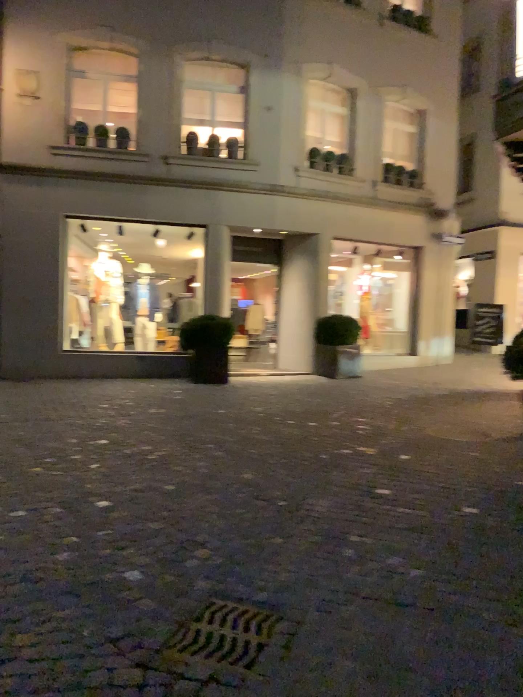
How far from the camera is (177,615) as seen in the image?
2541 millimetres

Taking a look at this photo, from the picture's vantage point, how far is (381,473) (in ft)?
15.1

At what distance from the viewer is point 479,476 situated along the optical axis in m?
4.55

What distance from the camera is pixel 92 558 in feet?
9.91

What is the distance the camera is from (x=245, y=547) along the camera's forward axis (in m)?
3.26

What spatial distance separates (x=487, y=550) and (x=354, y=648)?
4.22ft

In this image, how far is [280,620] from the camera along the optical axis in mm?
2518

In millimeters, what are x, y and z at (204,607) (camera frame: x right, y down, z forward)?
(-255, 1209, 2621)

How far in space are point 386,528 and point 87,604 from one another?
1830 mm

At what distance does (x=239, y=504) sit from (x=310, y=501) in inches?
19.5

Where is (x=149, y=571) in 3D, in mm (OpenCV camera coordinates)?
(-559, 1167, 2916)

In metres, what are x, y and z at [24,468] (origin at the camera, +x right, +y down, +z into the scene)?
(-1.77, 0.95, 4.32)

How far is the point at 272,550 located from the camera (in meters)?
3.23

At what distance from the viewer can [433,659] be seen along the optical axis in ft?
7.32

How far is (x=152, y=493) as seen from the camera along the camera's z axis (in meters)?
4.04
